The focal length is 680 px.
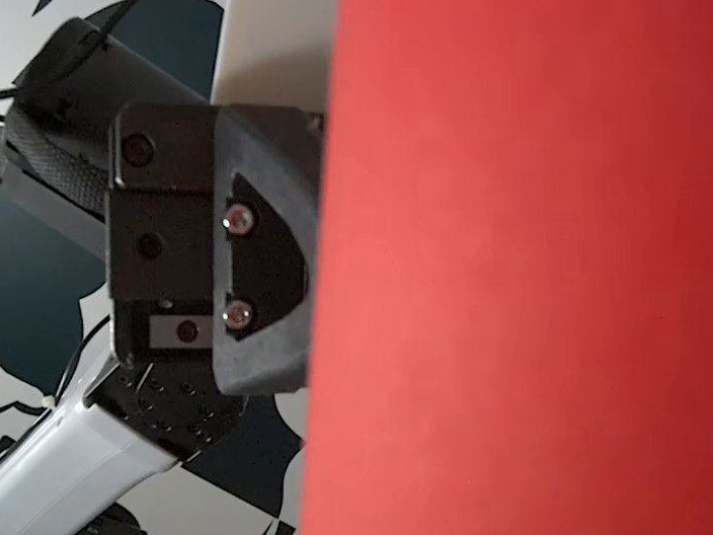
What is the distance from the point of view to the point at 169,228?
172mm

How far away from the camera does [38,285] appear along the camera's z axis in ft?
2.296

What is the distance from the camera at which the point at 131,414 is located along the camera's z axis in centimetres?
31.7

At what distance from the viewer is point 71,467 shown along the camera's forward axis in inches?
14.00

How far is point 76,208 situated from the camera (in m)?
0.242

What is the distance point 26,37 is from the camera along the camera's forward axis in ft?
2.063

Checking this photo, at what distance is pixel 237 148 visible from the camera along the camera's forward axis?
0.148 metres
